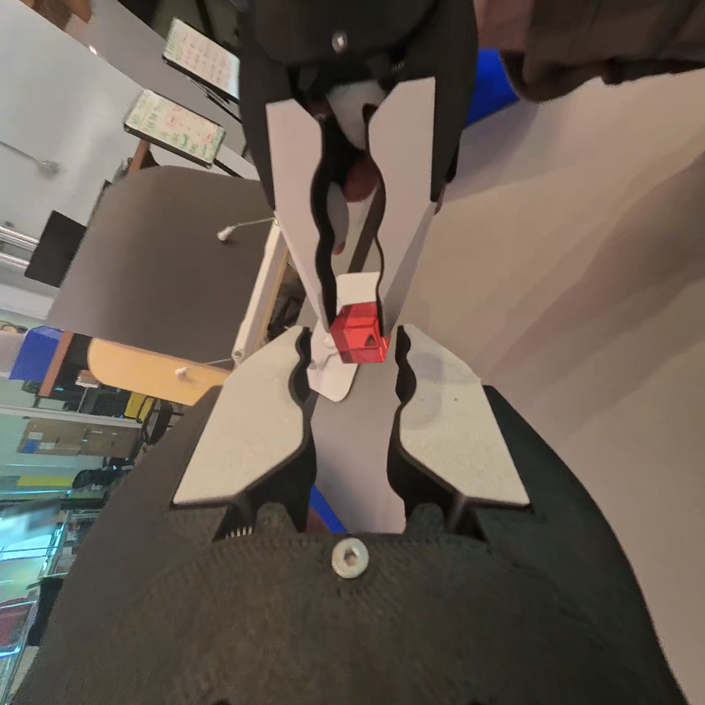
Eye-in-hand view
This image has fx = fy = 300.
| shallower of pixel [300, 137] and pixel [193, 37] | Pixel [300, 137] |
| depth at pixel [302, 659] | 0.039 m |
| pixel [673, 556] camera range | 0.186 m |
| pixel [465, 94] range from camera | 0.106 m |
